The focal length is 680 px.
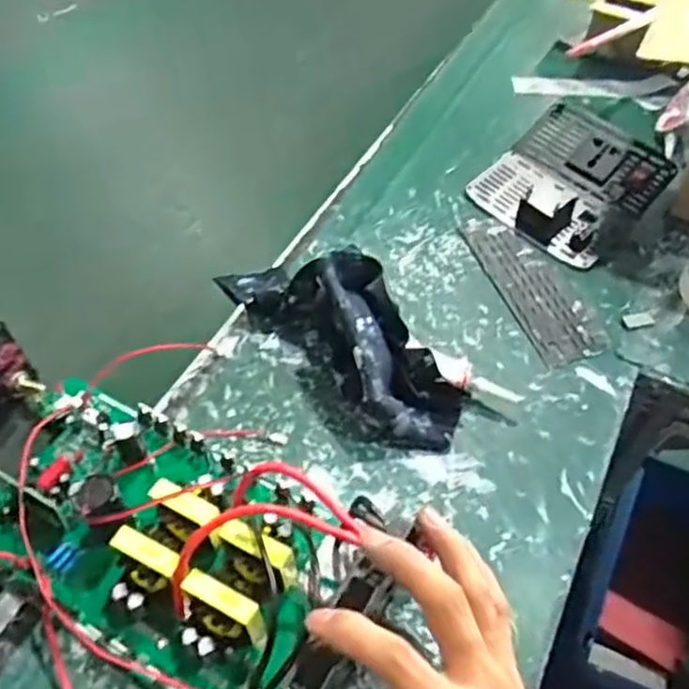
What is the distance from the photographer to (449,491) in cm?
43.3

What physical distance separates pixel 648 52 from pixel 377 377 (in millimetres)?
323

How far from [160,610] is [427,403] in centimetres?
21.0

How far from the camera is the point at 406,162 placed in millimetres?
639

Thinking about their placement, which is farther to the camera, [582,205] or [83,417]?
[582,205]

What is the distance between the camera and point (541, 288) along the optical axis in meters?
0.54

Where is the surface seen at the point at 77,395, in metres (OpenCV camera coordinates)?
(-0.182, 0.035, 0.462)

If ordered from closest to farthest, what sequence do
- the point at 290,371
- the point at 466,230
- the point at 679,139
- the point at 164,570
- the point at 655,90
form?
the point at 164,570
the point at 290,371
the point at 466,230
the point at 679,139
the point at 655,90

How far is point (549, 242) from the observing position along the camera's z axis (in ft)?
1.89

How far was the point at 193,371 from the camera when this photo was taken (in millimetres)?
484

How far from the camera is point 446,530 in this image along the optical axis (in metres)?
0.34

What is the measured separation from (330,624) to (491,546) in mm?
143

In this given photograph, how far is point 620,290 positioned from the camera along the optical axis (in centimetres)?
54.2

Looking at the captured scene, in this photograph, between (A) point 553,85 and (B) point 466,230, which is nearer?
(B) point 466,230

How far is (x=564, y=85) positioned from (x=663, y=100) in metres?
0.10

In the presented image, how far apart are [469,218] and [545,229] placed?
6.5cm

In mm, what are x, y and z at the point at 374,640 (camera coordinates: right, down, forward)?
(13, 130, 296)

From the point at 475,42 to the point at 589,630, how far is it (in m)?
0.72

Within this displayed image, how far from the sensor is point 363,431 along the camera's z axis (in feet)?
1.50

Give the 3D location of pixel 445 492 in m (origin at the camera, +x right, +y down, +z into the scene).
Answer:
(0.065, 0.095, 0.432)

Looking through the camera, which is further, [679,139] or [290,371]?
[679,139]

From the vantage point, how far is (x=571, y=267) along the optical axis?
557mm

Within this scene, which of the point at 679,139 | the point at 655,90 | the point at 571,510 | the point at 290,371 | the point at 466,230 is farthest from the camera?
the point at 655,90
